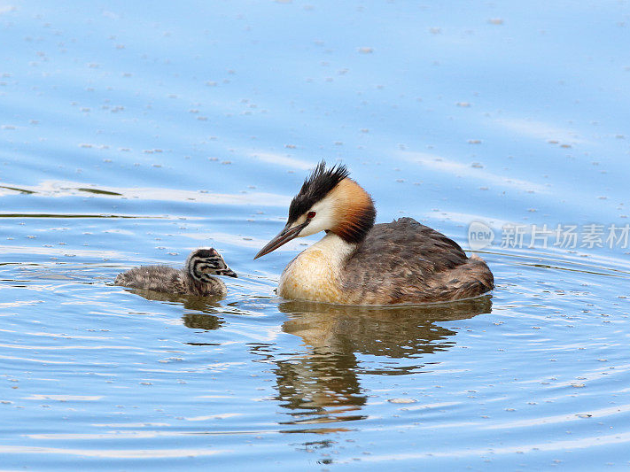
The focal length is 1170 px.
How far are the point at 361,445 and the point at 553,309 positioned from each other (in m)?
3.96

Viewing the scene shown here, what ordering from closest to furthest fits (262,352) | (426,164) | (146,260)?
(262,352) → (146,260) → (426,164)

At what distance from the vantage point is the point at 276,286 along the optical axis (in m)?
12.0

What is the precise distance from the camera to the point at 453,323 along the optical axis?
11.1 m

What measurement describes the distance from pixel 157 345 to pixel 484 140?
6.94m

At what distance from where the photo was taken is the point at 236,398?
8.70 m

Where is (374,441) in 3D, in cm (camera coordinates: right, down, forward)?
(41, 142, 810)

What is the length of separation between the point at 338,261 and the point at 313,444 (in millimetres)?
3847

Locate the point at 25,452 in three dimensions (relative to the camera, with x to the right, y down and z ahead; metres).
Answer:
(-1.90, 1.42, 7.69)

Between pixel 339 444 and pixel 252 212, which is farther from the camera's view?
pixel 252 212

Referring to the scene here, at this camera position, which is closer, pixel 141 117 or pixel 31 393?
pixel 31 393

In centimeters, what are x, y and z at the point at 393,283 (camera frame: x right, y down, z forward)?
(78, 47, 1159)

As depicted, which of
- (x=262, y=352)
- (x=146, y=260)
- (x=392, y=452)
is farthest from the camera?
(x=146, y=260)

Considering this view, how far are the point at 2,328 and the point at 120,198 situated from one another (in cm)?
404

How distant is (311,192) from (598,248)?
141 inches

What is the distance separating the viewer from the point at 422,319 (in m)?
11.3

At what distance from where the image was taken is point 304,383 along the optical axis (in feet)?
30.2

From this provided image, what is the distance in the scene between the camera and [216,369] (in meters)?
9.29

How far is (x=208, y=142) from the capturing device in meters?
15.2

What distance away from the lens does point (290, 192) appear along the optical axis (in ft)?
46.3

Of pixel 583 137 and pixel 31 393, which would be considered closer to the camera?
pixel 31 393

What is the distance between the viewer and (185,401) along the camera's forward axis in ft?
28.1

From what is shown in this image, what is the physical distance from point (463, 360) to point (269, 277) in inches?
118
